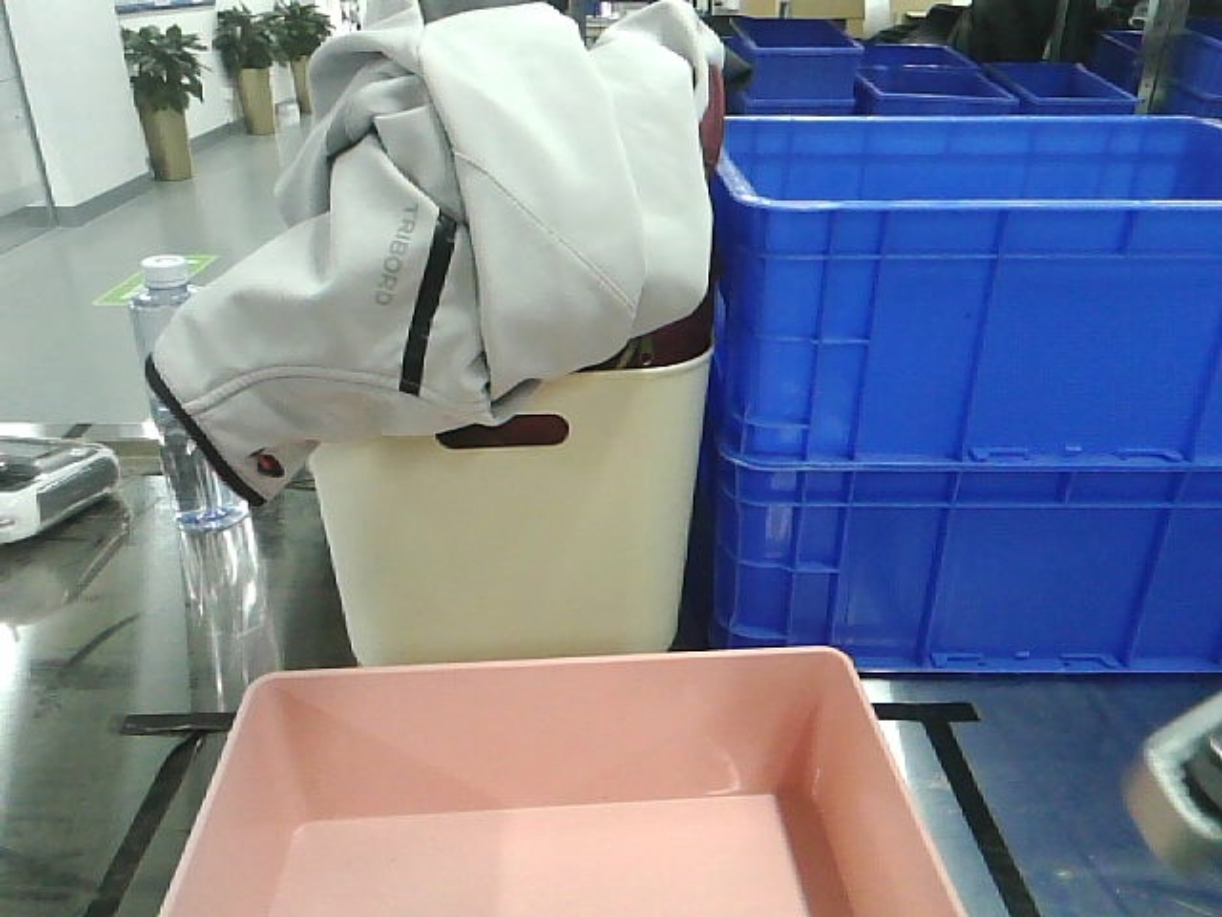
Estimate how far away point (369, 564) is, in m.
0.583
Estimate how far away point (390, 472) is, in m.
0.550
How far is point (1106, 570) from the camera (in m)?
0.618
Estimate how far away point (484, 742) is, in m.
0.524
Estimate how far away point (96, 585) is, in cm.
74.8
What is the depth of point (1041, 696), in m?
0.632
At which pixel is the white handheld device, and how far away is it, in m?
(42, 488), 0.778 m
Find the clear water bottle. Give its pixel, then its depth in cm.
(216, 547), 81.0 cm
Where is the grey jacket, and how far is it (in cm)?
(482, 205), 41.0 cm
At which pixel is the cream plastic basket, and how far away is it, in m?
(585, 543), 0.586 m
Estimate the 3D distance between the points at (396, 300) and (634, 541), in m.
0.236
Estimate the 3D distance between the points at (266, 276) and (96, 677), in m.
0.376
